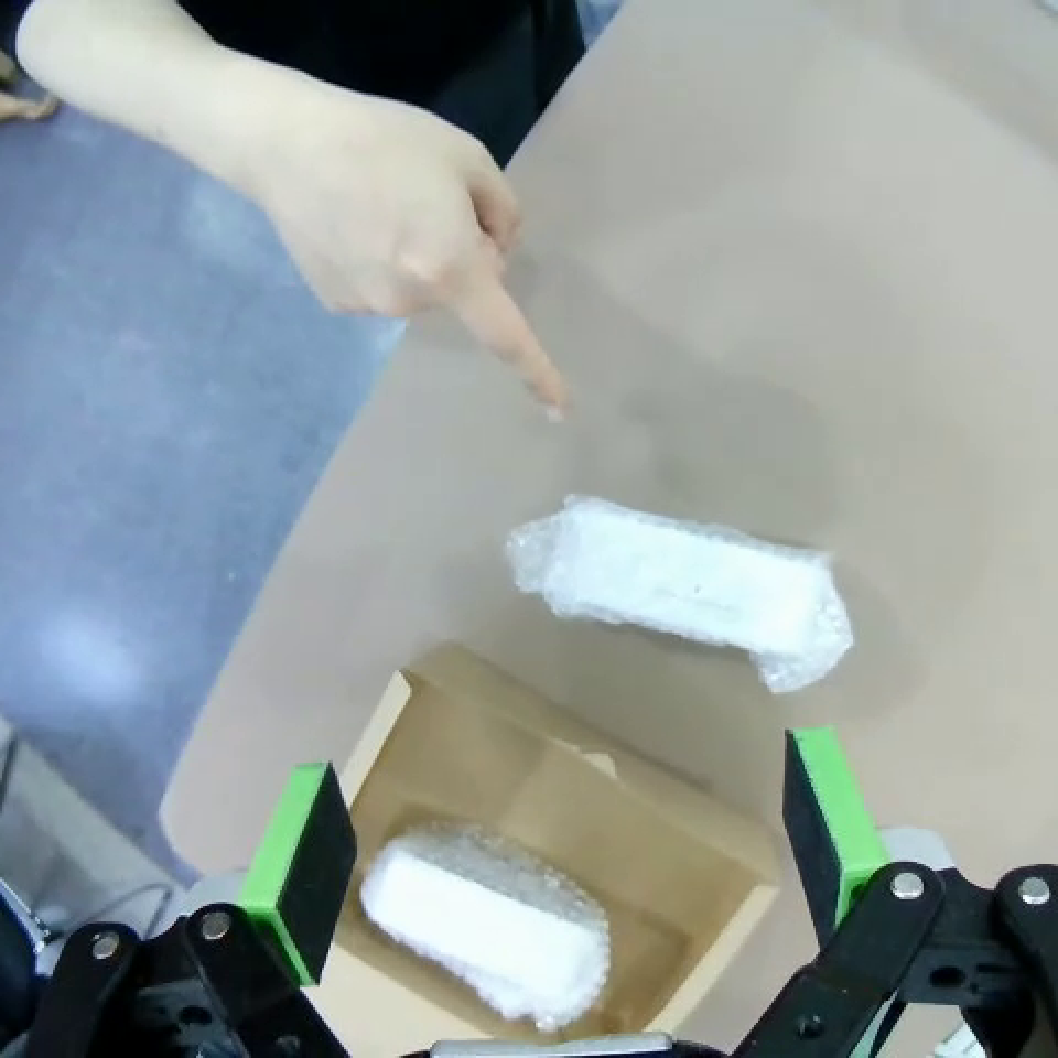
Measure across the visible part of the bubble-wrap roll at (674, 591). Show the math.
Real size ≈ 18.4 cm
Edges: (504, 549), (851, 635)
Apparent size = √((851 - 504)² + (635 - 549)²) = 357 px
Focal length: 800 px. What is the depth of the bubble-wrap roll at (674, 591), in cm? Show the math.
Distance = focal length · real size / apparent size = 800 · 18.4 / 357 = 41.2 cm
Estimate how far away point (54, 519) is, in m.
1.62
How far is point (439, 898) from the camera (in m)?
0.44
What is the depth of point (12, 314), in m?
1.65
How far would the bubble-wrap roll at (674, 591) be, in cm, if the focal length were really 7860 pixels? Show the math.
Distance = focal length · real size / apparent size = 7860 · 18.4 / 357 = 405.1 cm
